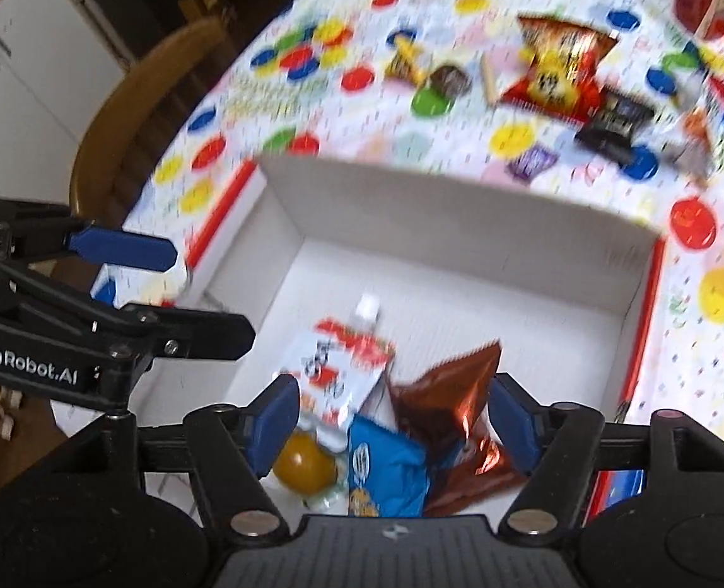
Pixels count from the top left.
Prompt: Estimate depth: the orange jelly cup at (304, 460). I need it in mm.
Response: Approx. 292 millimeters.

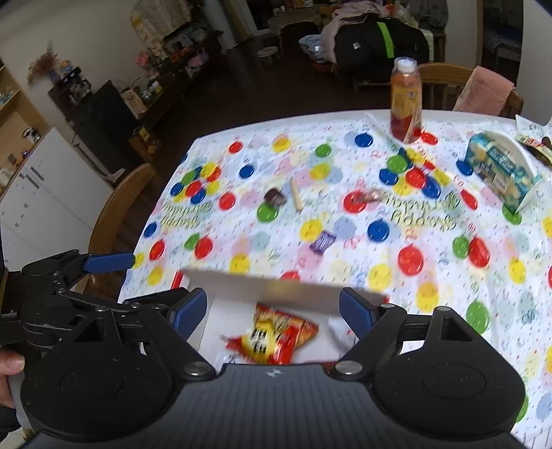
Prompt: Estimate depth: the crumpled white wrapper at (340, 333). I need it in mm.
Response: Approx. 299 millimeters.

